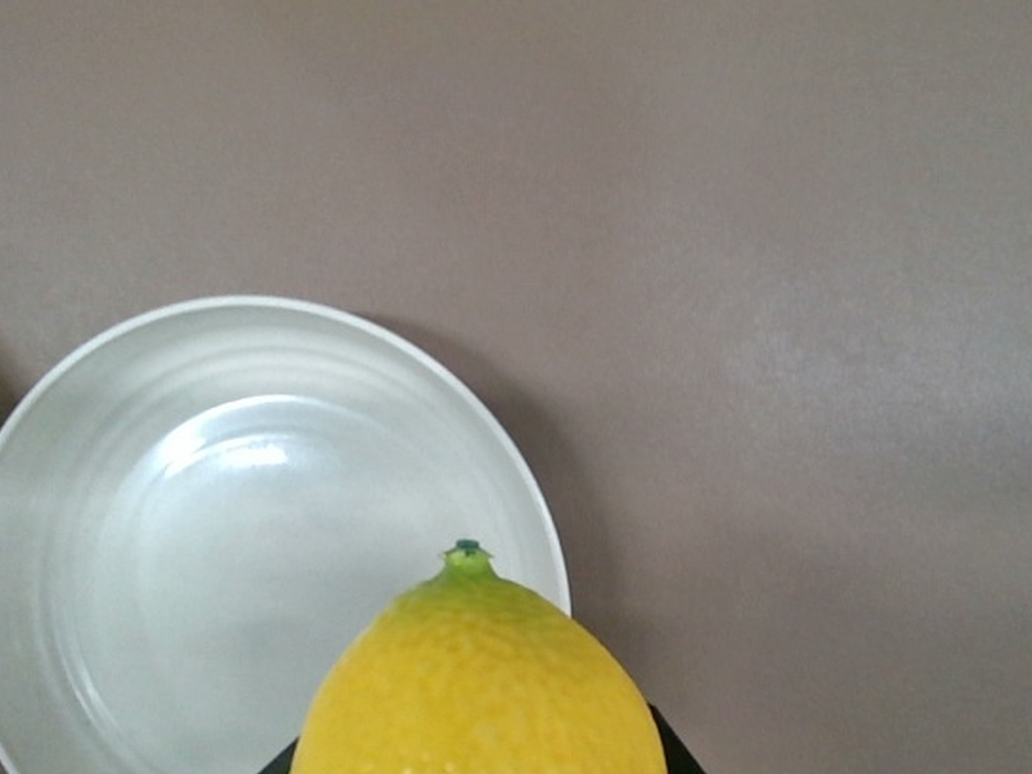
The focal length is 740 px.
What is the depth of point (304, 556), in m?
0.245
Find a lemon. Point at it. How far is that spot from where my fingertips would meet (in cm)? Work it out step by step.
Where the fingertips would meet: pixel (492, 725), depth: about 16.4 cm
Lemon: pixel (480, 767), depth: about 9.7 cm
Ahead = object depth - fingertip depth = 9.7 - 16.4 = -6.7 cm
Right of the fingertips: about 0.3 cm
Down from the fingertips: about -1.9 cm
Straight-line distance = sqrt(ahead^2 + right^2 + down^2) = sqrt((-6.7)^2 + 0.3^2 + (-1.9)^2) = 7.0 cm
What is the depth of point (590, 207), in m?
0.238
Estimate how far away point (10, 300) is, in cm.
25.7
